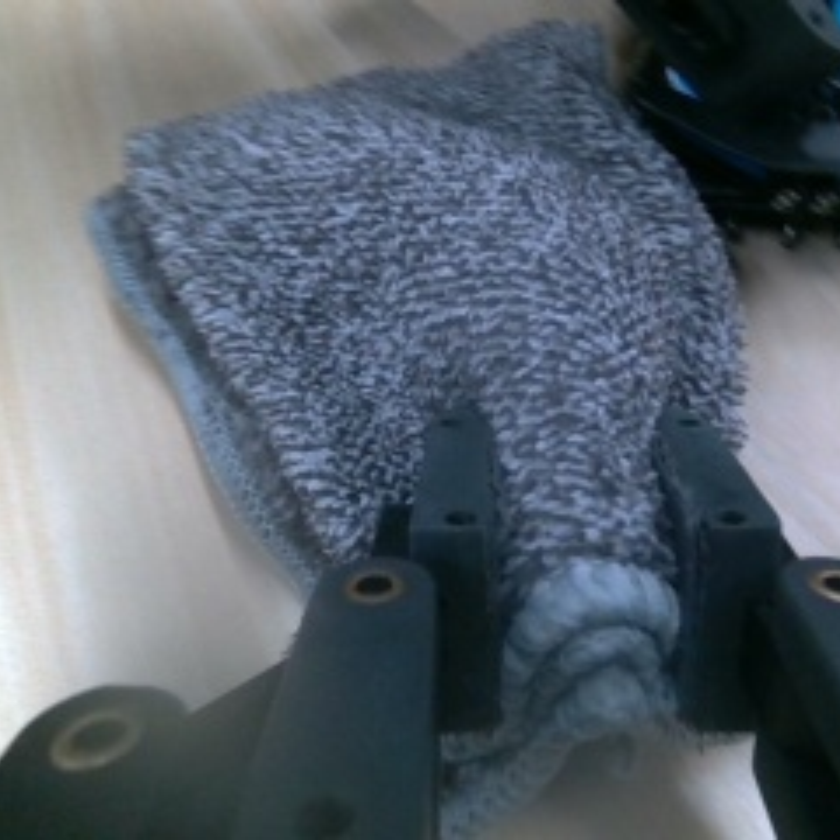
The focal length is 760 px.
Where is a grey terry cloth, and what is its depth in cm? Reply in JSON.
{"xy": [425, 264], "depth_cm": 10.2}
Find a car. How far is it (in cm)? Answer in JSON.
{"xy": [827, 89], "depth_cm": 13.8}
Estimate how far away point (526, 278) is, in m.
0.098
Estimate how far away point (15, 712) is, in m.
0.120
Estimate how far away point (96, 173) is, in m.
0.190
